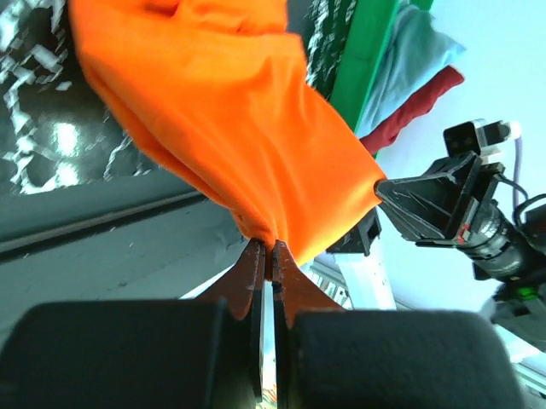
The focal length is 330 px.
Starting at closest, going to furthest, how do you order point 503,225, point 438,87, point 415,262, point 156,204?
point 156,204
point 503,225
point 438,87
point 415,262

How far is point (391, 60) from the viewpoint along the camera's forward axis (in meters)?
0.548

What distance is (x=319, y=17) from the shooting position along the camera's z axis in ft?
1.365

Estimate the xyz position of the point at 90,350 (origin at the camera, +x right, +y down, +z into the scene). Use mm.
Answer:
(-18, 14, 32)

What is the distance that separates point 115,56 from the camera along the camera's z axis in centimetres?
18.4

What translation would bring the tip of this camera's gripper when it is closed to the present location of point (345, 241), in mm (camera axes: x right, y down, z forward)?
(97, 26, 294)

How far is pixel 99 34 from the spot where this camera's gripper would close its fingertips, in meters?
0.151

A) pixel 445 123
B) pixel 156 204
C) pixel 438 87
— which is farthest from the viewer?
pixel 445 123

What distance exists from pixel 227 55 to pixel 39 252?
0.614ft

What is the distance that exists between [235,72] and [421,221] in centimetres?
21.0

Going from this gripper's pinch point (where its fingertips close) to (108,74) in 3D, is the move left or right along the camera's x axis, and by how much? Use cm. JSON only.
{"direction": "left", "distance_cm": 8.9}

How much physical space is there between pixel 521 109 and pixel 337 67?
0.363 metres

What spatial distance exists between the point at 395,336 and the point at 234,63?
0.245 meters

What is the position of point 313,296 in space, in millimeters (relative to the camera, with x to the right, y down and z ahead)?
(10, 23, 86)

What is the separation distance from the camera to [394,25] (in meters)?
0.559

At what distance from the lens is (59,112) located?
198mm

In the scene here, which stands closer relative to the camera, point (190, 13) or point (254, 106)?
point (190, 13)

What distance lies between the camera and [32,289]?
224mm

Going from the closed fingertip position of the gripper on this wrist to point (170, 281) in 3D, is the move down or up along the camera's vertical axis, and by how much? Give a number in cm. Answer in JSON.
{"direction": "down", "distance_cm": 5.9}

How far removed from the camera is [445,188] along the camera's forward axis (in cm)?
33.0

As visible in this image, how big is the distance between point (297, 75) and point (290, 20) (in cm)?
11.1

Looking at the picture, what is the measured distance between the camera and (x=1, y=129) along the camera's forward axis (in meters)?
0.177

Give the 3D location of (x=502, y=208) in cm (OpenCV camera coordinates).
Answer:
(44.7, 0.1, 64.4)

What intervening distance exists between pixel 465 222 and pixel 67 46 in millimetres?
337

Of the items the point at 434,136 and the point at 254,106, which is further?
the point at 434,136

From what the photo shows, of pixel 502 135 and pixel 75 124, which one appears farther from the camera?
pixel 502 135

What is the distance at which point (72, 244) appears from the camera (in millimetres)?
238
